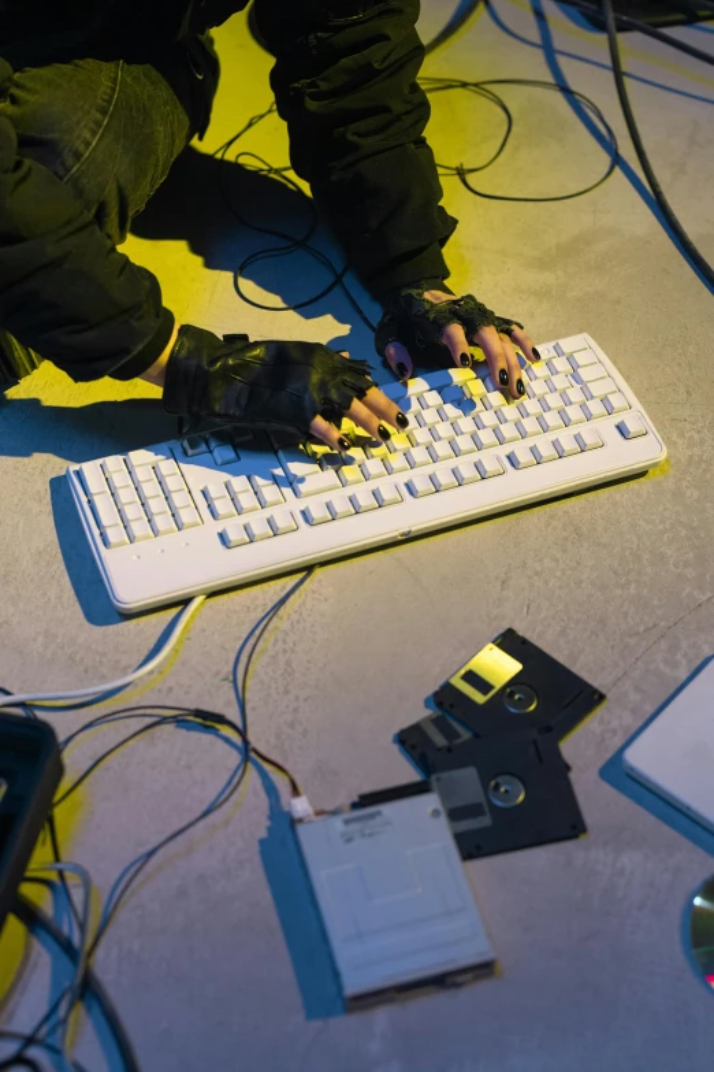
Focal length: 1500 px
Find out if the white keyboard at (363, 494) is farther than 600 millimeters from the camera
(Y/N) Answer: Y
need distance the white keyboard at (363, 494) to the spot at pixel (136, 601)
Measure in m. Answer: around 0.185 meters
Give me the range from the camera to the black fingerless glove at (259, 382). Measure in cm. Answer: around 115.6 centimeters
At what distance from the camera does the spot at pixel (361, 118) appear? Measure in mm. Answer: around 1290 millimeters
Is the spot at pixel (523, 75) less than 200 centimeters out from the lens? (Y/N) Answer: Y
